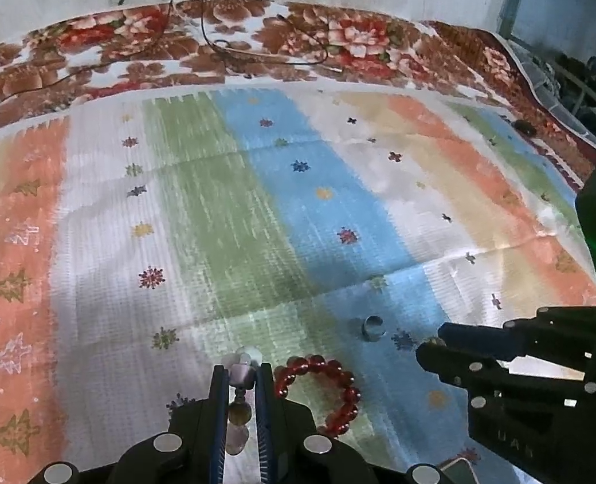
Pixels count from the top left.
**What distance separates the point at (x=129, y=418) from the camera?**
0.197 m.

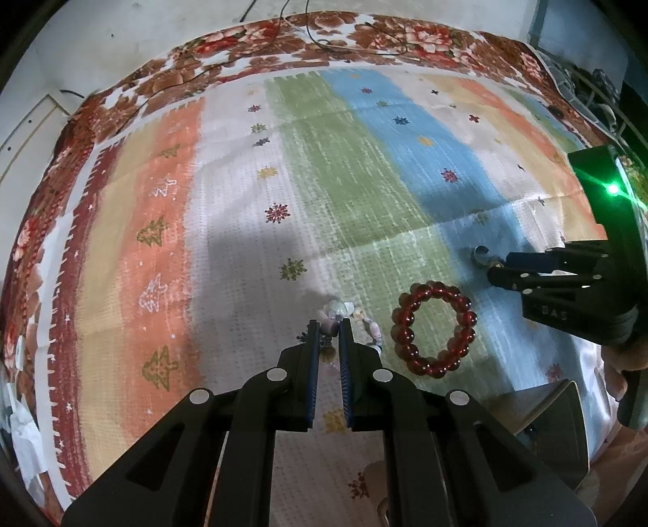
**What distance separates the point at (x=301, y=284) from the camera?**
0.190 m.

